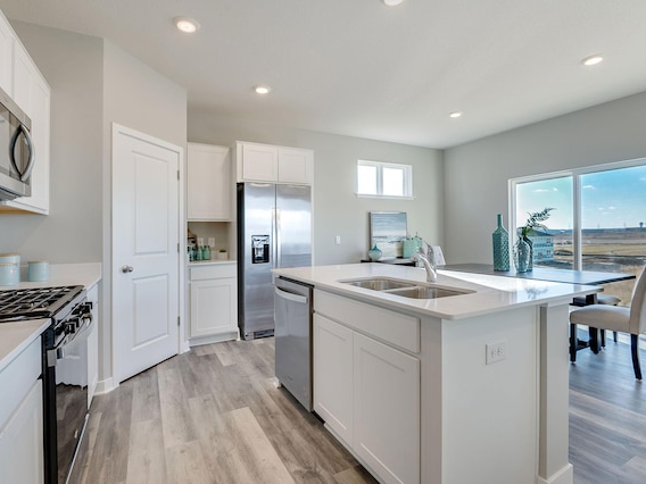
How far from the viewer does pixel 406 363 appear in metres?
1.39

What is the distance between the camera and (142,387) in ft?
8.78

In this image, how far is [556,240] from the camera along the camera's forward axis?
4721 millimetres

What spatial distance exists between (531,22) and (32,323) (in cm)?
351

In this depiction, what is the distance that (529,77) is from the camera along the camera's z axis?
3351 millimetres

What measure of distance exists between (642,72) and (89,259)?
5.40 m

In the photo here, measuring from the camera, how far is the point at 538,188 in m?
4.96

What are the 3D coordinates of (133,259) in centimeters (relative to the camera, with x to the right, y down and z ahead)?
(-167, 16, 288)

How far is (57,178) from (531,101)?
16.2 ft

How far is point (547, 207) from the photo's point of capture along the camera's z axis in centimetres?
480

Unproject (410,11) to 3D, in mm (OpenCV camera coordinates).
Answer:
(619, -1642, 2345)

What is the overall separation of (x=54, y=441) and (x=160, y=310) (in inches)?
78.2

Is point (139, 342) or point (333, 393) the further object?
point (139, 342)

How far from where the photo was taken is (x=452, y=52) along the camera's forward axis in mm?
2877

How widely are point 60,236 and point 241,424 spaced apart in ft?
6.44

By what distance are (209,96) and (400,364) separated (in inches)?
140

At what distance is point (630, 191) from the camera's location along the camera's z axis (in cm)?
399

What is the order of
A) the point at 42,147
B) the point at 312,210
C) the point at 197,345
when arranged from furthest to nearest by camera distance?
the point at 312,210 > the point at 197,345 > the point at 42,147

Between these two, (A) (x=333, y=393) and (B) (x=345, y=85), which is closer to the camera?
(A) (x=333, y=393)

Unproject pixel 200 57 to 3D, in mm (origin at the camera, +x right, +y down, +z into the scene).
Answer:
(-1090, -1643, 2918)

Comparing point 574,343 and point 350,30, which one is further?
point 574,343

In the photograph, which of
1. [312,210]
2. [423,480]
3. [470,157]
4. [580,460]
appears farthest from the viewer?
[470,157]

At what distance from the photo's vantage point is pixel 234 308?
12.8ft
